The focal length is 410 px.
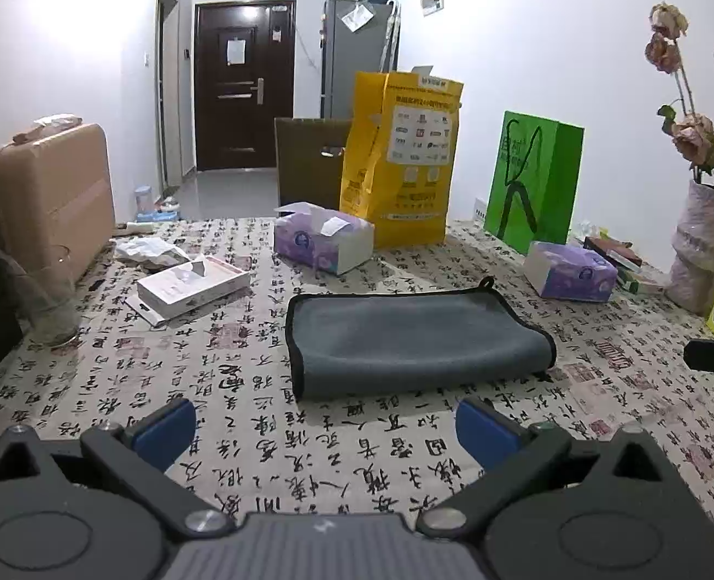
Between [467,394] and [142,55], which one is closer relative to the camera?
[467,394]

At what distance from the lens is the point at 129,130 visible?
2502 millimetres

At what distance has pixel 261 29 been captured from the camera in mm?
3963

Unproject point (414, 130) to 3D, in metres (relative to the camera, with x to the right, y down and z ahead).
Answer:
(0.094, -0.252, 0.609)

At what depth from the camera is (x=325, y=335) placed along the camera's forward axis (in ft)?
1.451

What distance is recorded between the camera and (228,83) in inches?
164.87

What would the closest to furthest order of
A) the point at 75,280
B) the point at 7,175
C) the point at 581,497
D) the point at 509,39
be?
the point at 581,497 < the point at 7,175 < the point at 75,280 < the point at 509,39

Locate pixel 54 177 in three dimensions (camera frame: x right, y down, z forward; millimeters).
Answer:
(-403, -157, 425)

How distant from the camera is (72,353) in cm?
38.9

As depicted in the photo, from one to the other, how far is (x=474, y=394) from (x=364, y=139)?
1.558ft

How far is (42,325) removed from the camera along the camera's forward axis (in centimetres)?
38.7

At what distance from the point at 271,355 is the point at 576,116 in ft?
3.882

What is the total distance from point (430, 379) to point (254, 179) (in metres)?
4.284

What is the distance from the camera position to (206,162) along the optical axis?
452.1cm

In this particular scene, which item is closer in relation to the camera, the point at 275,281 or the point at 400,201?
the point at 275,281

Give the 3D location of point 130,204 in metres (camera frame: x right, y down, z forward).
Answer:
(-1.671, -0.650, 2.659)

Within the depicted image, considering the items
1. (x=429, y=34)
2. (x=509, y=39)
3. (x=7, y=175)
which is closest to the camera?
(x=7, y=175)

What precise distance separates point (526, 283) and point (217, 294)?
48.7 centimetres

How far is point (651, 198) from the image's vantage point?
81.2 centimetres

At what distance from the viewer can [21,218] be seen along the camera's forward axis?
0.381m

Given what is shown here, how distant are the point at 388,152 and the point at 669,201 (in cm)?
70.9

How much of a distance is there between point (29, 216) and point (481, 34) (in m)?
1.894
